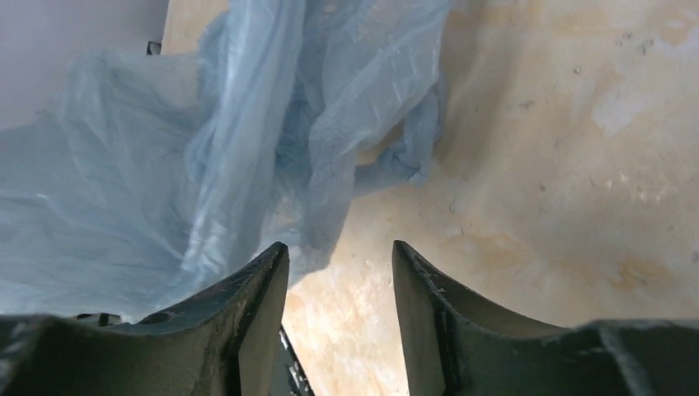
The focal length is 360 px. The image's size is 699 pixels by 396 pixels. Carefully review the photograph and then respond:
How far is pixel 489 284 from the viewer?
154 mm

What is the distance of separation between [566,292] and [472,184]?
5.6cm

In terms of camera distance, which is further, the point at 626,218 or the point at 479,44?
the point at 479,44

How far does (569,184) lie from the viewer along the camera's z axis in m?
0.129

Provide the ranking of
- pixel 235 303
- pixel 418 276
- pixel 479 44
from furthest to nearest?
pixel 479 44 → pixel 418 276 → pixel 235 303

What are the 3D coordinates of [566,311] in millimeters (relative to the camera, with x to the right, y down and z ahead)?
(80, 41, 131)

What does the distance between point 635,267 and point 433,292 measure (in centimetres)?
7.5

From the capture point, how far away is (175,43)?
478 mm

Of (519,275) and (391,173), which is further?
(391,173)

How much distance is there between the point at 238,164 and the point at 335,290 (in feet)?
0.415

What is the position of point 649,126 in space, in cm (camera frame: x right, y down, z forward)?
(9.5, -2.3, 11.2)

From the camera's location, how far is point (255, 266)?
0.113 m

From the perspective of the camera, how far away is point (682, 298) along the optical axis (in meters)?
0.107

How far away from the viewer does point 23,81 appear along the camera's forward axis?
509mm

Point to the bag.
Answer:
[206,157]

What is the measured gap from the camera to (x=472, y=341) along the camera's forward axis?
6.3 centimetres

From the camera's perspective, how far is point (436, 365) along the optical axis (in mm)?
88

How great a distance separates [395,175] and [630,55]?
10.1cm
